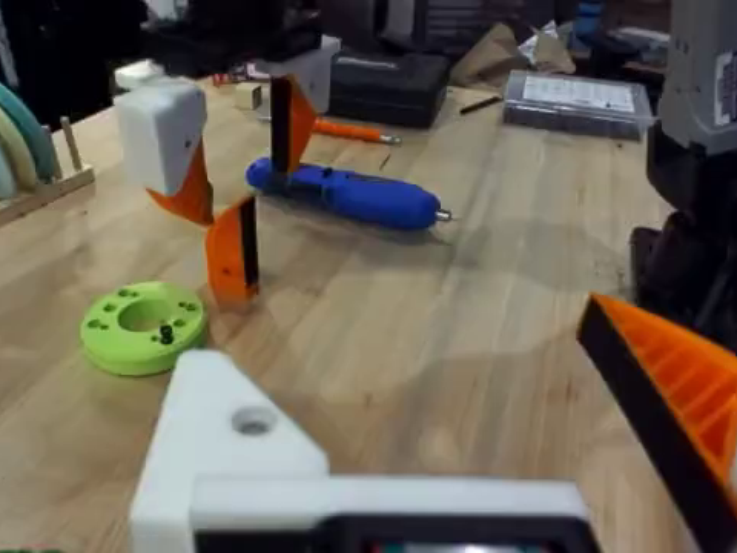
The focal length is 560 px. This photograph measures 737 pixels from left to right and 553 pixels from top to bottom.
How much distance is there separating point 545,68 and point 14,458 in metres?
1.160

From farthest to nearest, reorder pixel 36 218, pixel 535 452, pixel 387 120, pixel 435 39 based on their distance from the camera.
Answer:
pixel 435 39 → pixel 387 120 → pixel 36 218 → pixel 535 452

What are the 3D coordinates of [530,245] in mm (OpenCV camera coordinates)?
(157, -31, 561)

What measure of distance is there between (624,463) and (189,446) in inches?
12.28

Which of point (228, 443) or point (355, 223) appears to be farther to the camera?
point (355, 223)

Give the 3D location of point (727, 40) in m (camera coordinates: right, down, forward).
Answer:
(0.209, -0.138, 0.346)

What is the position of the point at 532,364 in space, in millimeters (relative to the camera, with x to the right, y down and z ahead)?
(119, 65, 421)

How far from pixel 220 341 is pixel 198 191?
0.116 metres

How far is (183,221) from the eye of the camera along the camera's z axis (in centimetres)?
54.9

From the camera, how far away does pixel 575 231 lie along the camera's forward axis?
0.587 metres

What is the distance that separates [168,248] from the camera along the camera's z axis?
1.669 ft

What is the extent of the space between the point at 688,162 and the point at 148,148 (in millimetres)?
345

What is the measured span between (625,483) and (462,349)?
135 mm

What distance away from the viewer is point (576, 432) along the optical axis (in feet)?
1.225

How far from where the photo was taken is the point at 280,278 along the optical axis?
0.482 meters

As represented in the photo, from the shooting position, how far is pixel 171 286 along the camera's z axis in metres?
0.429

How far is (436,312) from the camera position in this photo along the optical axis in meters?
0.461

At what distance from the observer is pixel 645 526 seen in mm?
323

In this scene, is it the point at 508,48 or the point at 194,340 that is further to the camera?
the point at 508,48

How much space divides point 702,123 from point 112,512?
1.383 ft

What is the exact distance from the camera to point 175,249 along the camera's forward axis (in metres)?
0.507

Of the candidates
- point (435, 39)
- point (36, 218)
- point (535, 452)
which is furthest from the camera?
point (435, 39)

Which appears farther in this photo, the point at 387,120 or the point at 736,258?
the point at 387,120
